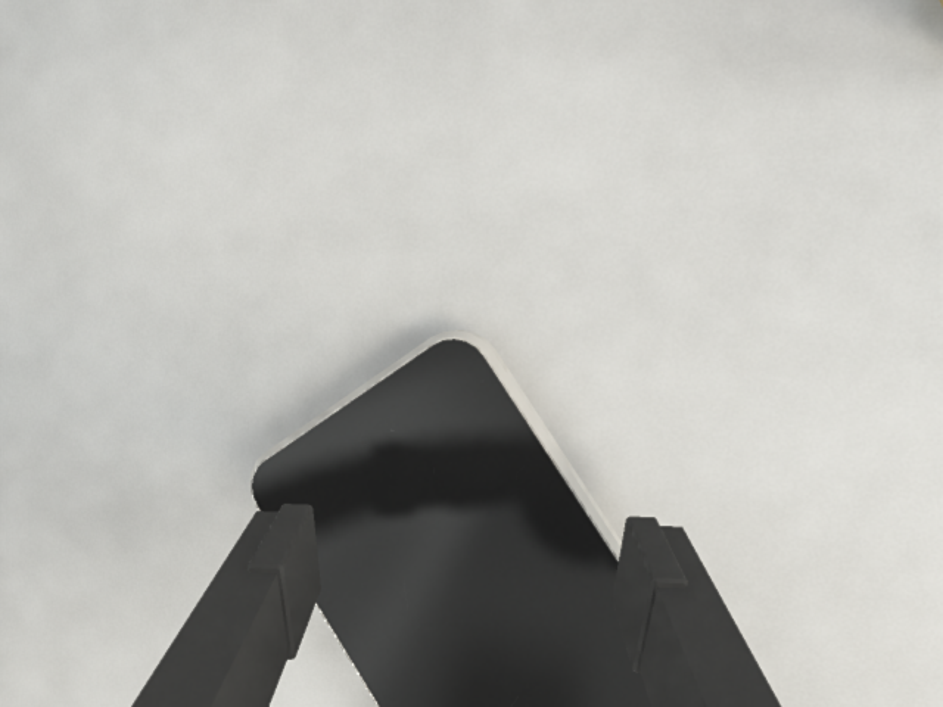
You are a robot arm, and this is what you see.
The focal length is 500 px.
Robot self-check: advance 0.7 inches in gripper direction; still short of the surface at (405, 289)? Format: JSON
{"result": true}
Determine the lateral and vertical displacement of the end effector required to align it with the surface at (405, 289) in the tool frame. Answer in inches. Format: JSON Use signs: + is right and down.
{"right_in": -1, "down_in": -2}
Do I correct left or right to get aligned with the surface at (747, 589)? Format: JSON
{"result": "right"}
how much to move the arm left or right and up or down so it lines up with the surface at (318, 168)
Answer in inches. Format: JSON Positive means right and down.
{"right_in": -2, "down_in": -3}
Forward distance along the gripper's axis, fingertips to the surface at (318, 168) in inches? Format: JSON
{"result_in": 2}
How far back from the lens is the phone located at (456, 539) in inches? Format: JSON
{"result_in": 5}
